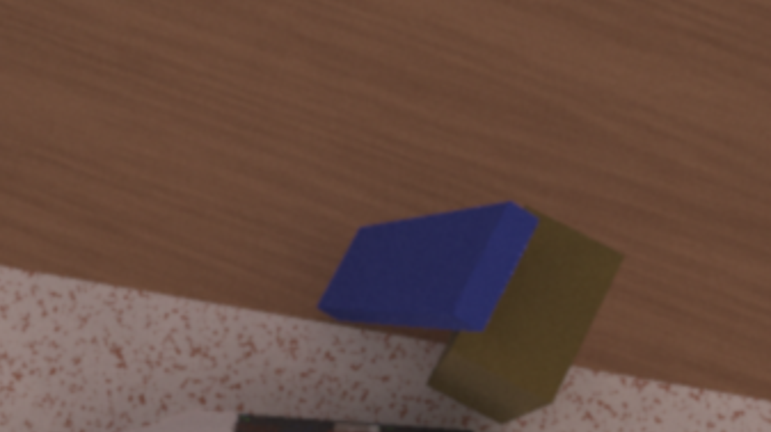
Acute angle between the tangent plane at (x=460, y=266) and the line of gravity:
21°
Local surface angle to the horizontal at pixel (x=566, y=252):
0°
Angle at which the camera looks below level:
76°
